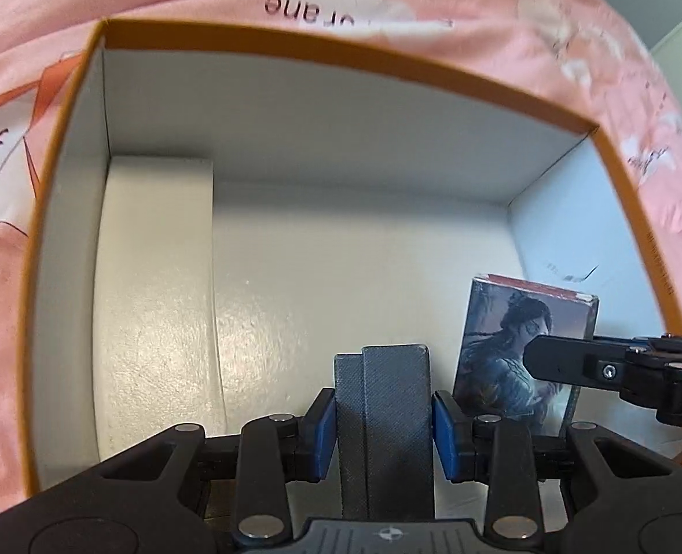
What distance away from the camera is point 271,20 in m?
0.294

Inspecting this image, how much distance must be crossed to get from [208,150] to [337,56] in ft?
0.284

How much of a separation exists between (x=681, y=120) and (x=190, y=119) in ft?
3.510

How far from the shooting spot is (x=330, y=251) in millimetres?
260

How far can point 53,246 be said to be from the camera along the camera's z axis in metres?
0.113

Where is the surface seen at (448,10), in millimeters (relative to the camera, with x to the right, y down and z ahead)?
(102, -276, 373)

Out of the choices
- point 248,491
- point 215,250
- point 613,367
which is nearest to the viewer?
point 248,491

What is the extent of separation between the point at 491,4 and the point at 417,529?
20.60 inches

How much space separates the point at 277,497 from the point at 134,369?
12.6 centimetres

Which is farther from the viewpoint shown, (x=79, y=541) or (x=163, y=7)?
(x=163, y=7)

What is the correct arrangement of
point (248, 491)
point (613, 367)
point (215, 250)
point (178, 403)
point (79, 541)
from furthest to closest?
1. point (215, 250)
2. point (178, 403)
3. point (613, 367)
4. point (248, 491)
5. point (79, 541)

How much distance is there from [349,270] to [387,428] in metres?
0.137

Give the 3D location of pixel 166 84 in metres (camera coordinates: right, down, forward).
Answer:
(-0.081, -0.087, 0.172)

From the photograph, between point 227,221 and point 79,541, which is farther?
point 227,221

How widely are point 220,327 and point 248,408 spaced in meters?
0.043

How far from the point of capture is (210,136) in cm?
21.1

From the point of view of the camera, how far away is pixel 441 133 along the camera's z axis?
0.787 ft

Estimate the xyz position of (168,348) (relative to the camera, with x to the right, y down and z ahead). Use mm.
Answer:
(-77, 31, 179)

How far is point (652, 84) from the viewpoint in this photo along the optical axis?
0.798m

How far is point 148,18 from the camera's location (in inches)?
5.50

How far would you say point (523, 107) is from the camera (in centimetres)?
22.2

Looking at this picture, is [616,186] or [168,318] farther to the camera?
[616,186]

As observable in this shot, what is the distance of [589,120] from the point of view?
23.5 cm
